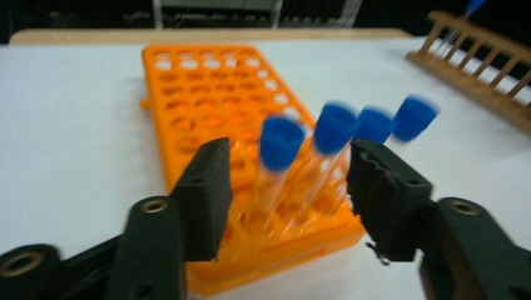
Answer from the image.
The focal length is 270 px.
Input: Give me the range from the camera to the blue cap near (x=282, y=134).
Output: 9.9 cm.
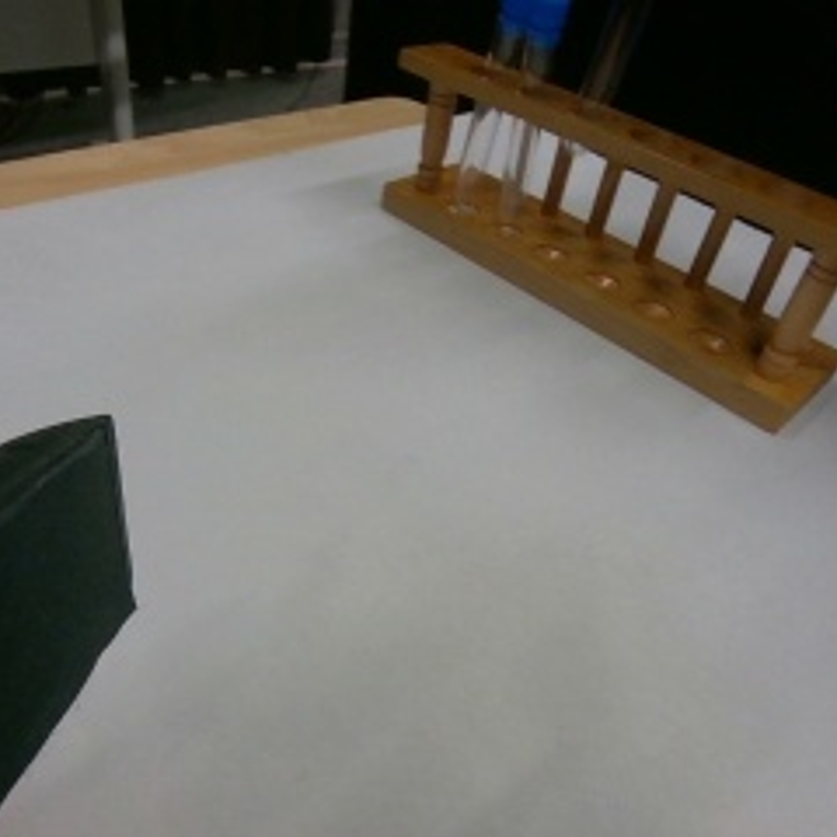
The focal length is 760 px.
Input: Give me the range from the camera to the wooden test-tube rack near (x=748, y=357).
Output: 33.3 cm.
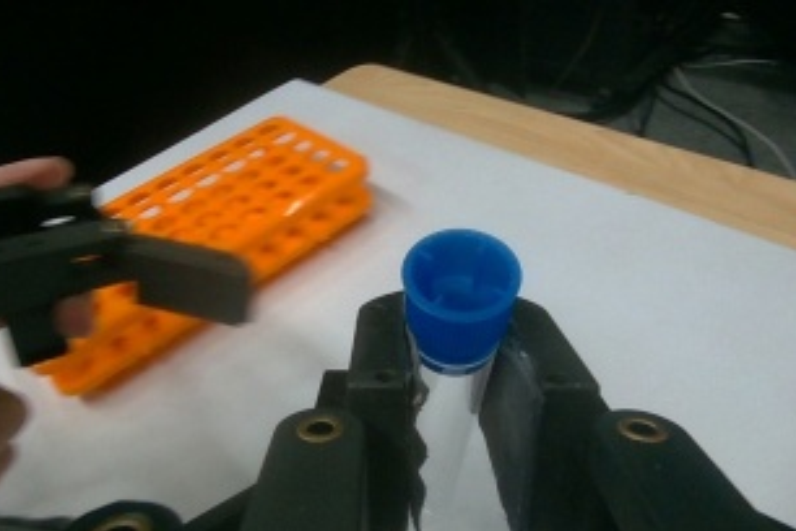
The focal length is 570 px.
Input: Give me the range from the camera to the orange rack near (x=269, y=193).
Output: 38.1 cm.
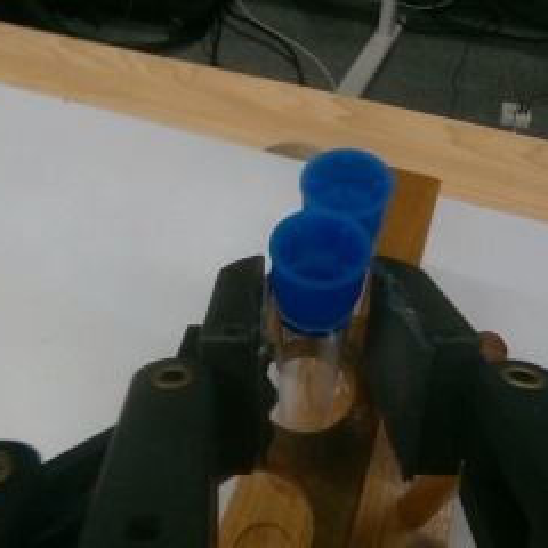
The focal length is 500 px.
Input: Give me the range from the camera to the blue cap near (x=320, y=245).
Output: 7.3 cm.
